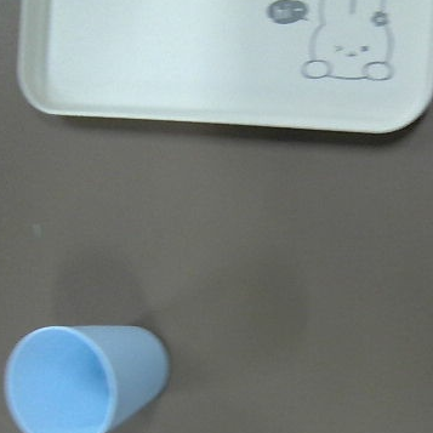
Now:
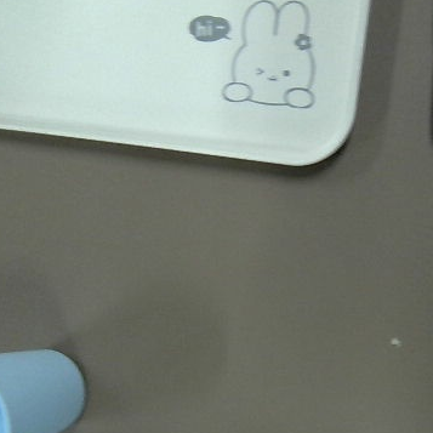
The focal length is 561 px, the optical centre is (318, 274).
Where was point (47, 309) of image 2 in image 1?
[129, 288]
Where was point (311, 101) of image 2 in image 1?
[389, 73]
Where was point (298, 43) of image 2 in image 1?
[375, 20]
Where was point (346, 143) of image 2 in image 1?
[426, 111]
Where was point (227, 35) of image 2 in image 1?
[305, 17]
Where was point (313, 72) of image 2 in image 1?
[391, 46]
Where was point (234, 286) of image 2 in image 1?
[317, 254]
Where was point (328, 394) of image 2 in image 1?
[414, 354]
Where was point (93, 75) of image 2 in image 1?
[174, 61]
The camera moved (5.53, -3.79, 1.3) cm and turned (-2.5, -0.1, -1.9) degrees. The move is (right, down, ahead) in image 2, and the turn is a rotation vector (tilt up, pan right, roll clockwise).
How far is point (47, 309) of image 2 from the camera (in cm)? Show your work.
In image 1: (129, 288)
Lens distortion: small
Without the rotation = (129, 288) rotated by (2.5, 0.1, 1.9) degrees = (130, 257)
Disparity in x = 130 − 47 = 83 px
Pixels from centre = 130 − 318 = -188 px
Depth = (focal length × move right − pixels from centre × move ahead) / disparity = (561 × 5.53 − (-188) × 1.3) / 83 = (3102.33 − (-244.4)) / 83 = 3346.73 / 83 = 40.3 cm
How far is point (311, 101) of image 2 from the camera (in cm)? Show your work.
In image 1: (389, 73)
Lens distortion: small
Without the rotation = (389, 73) rotated by (2.5, 0.1, 1.9) degrees = (398, 47)
Disparity in x = 398 − 311 = 87 px
Pixels from centre = 398 − 318 = 80 px
Depth = (focal length × move right − pixels from centre × move ahead) / disparity = (561 × 5.53 − 80 × 1.3) / 87 = (3102.33 − 104) / 87 = 2998.33 / 87 = 34.5 cm
